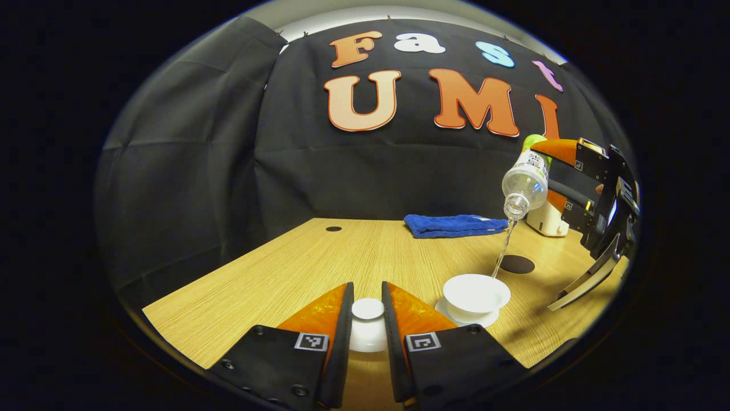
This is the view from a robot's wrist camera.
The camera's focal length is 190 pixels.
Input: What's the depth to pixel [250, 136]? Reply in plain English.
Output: The depth is 58.4 centimetres.
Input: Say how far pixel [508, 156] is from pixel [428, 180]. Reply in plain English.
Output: ~37.6 centimetres
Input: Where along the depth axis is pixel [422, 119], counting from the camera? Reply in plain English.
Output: That's 58.9 centimetres.
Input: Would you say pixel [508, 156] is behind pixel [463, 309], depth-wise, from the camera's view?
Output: yep
